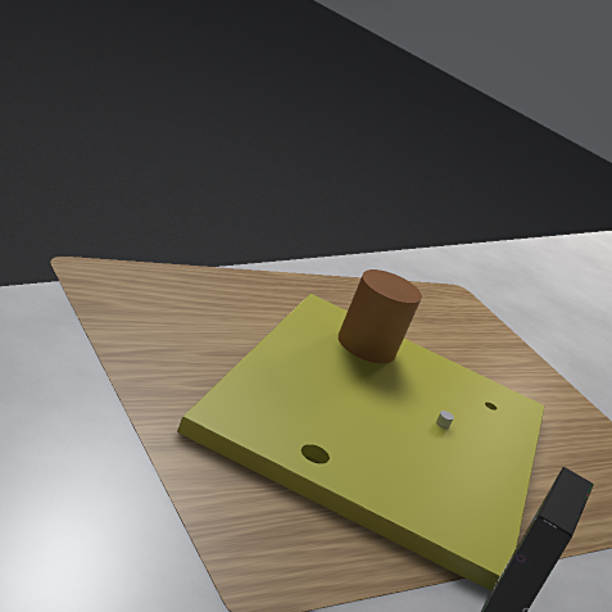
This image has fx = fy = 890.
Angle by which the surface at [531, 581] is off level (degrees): 90 deg
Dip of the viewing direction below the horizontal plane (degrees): 25 deg
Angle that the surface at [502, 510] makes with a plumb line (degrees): 90 deg
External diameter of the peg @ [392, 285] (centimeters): 4 cm
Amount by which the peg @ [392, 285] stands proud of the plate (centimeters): 4 cm
